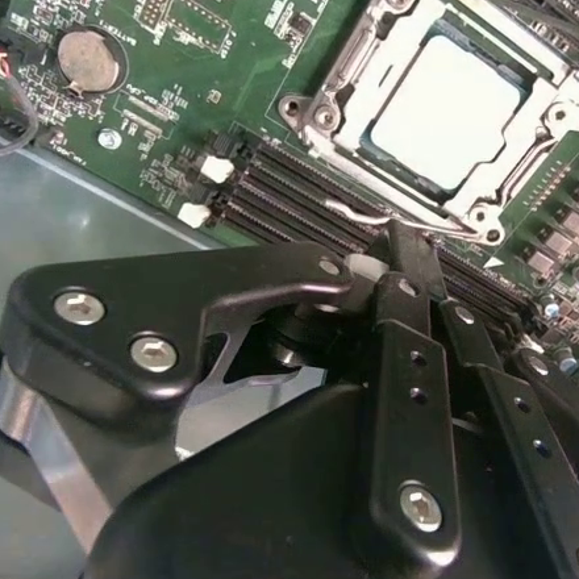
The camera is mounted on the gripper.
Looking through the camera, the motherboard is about 188 millimeters away.
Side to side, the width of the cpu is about 44 millimeters.
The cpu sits 184 millimeters from the camera.
